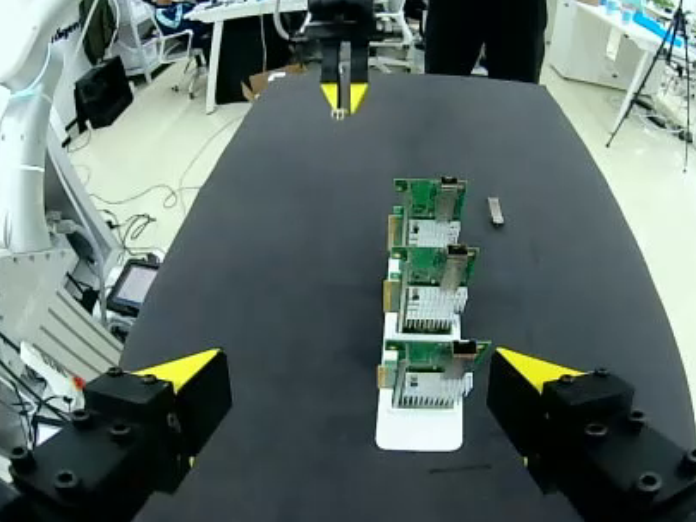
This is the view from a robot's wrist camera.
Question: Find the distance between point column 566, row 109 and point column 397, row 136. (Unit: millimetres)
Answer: ~2268 mm

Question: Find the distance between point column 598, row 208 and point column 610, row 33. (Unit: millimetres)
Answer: ~2919 mm

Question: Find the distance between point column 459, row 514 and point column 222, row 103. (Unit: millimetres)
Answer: ~2766 mm

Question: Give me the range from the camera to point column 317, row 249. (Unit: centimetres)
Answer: It's roughly 45.7 cm from the lens.

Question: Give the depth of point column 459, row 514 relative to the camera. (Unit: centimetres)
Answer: About 25.1 cm from the camera.

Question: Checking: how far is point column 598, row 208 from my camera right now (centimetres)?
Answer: Looks like 44.9 cm.

